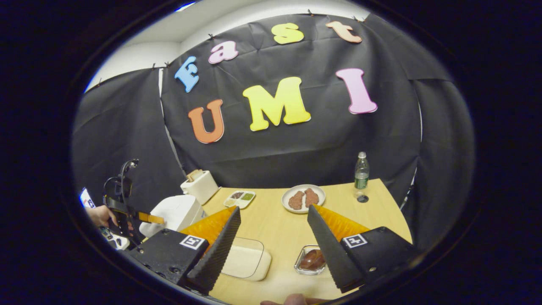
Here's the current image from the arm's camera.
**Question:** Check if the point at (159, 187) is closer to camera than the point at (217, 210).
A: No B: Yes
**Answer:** A

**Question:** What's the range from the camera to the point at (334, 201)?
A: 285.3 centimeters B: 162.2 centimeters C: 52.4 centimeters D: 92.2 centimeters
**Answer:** C

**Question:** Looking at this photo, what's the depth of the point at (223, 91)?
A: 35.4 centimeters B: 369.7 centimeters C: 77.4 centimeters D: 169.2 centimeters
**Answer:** C

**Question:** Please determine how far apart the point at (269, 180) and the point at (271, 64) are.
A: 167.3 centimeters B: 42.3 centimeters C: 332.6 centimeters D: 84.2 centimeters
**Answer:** D

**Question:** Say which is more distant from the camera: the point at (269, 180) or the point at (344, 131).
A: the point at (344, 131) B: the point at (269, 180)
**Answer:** B

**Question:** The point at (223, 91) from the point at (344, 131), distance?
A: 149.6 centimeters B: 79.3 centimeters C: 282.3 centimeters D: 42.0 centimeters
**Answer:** B

